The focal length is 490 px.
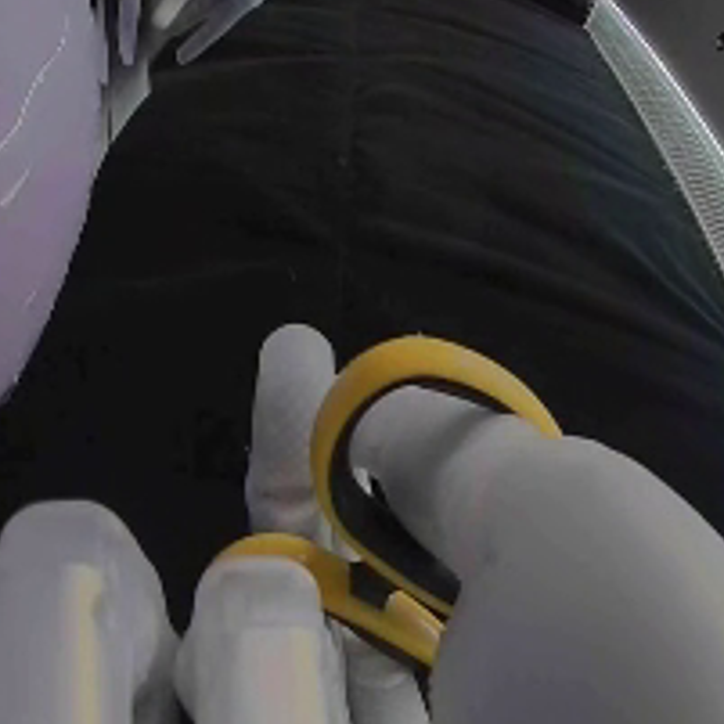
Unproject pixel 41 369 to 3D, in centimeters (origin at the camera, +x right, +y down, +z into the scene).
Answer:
(-51.7, -1.9, 71.4)

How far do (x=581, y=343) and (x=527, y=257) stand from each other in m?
0.216

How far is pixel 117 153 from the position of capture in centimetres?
101.3

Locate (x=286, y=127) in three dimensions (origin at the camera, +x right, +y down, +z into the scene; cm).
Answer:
(-18.7, -45.3, 115.5)

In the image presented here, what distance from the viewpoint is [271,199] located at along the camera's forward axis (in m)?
1.001

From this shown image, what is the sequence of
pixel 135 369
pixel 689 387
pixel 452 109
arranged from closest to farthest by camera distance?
pixel 135 369 < pixel 689 387 < pixel 452 109

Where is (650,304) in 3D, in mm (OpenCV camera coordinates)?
(759, -159, 1169)

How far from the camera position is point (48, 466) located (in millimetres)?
634

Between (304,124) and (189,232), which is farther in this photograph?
(304,124)

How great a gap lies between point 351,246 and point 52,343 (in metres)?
0.558

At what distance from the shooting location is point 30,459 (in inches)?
25.01

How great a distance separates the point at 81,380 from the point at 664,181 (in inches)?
74.97

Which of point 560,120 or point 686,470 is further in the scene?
point 560,120

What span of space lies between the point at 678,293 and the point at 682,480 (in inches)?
22.94

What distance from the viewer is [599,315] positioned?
1077mm

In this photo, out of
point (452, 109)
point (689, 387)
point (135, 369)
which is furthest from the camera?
point (452, 109)

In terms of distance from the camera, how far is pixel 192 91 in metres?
1.182

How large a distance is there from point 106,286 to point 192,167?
1.013 feet

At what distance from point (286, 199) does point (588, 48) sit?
6.859ft

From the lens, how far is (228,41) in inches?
53.73

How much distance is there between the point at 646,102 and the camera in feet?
6.091

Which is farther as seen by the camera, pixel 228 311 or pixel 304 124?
pixel 304 124

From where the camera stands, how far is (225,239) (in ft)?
3.017
